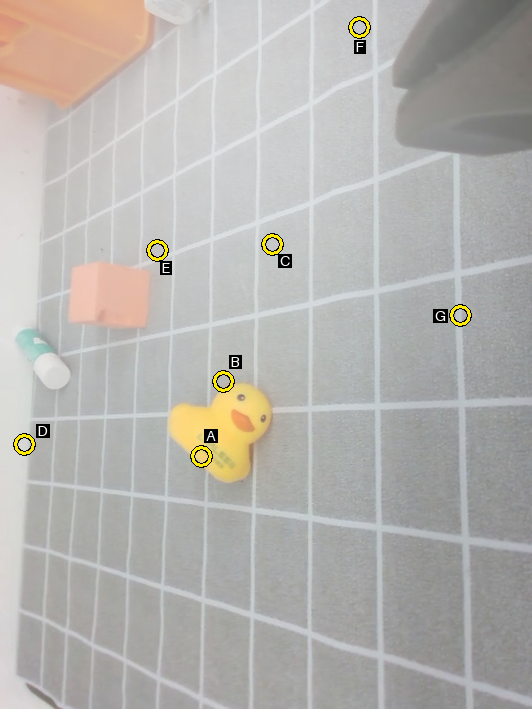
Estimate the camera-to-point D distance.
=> about 55.8 cm
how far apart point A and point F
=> about 20.9 cm
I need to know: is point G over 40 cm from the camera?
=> no
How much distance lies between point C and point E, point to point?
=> about 11.4 cm
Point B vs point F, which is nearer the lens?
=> point F
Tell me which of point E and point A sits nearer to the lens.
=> point A
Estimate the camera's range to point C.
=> about 34.1 cm
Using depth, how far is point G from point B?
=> about 15.0 cm
